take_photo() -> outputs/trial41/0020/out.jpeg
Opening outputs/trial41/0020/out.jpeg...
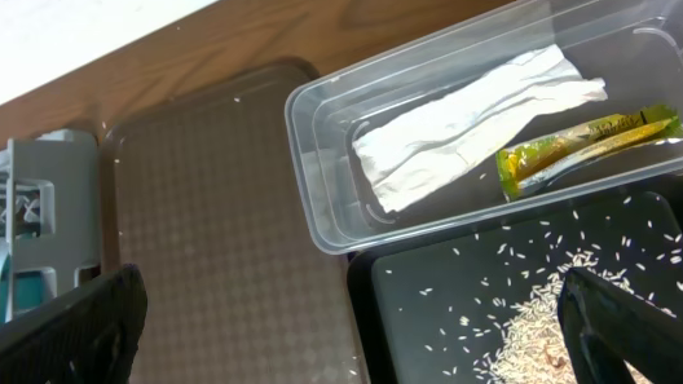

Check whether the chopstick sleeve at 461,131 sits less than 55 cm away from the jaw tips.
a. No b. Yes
b
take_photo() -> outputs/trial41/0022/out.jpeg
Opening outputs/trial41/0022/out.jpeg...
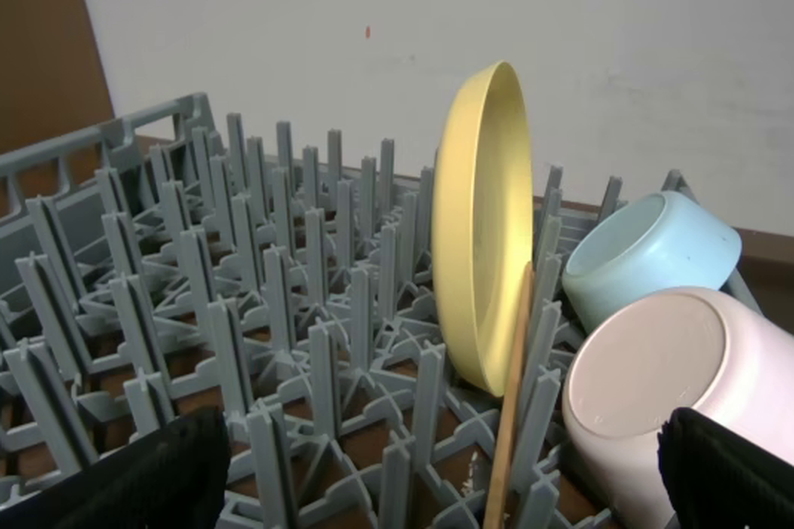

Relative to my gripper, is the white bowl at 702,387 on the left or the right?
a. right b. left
a
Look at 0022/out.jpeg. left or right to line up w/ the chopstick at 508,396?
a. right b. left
a
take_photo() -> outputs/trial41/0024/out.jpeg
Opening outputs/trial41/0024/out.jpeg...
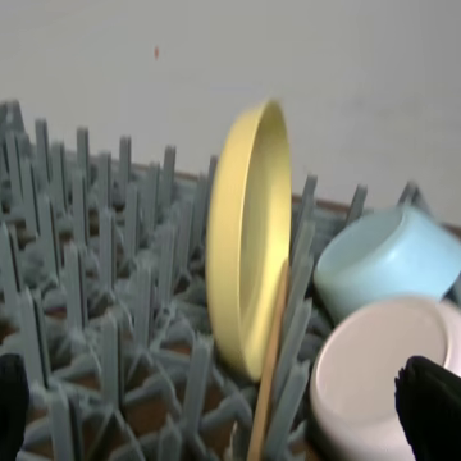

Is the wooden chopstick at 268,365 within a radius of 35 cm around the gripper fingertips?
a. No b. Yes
b
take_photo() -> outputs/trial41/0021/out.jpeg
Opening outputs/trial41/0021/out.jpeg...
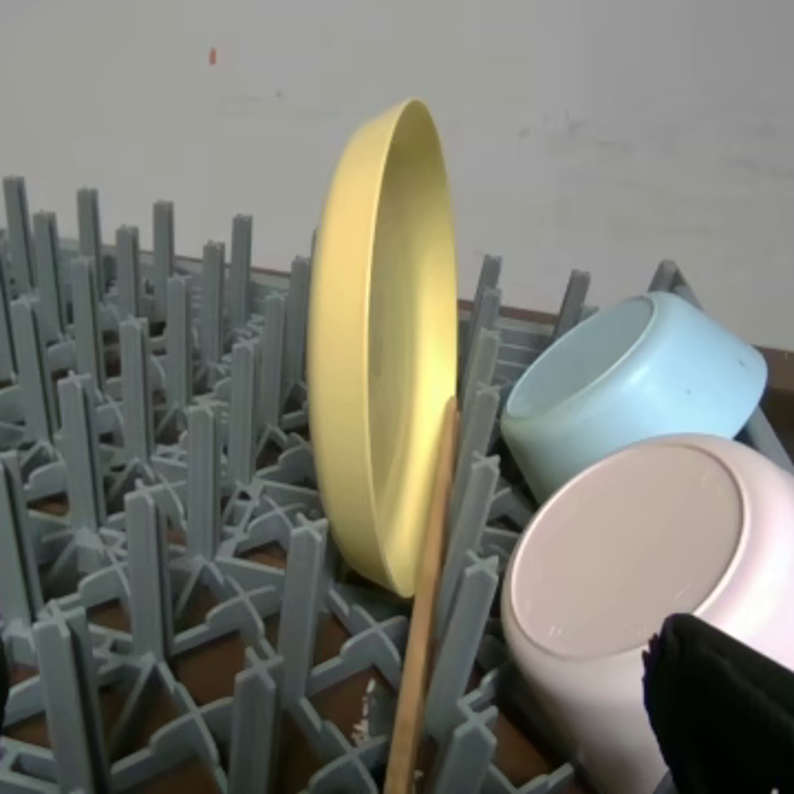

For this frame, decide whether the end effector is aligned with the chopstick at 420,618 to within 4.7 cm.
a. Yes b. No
b
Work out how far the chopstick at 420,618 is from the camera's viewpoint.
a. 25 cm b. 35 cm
a
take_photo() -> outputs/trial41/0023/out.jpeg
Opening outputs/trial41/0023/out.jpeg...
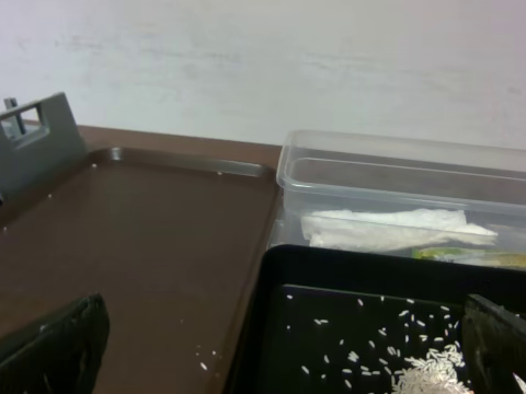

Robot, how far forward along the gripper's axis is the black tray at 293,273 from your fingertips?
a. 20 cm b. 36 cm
a
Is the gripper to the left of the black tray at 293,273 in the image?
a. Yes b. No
a
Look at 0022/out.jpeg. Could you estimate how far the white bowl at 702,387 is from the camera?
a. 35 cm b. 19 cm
b
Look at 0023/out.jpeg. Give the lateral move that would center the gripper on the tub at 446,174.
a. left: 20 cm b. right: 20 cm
b
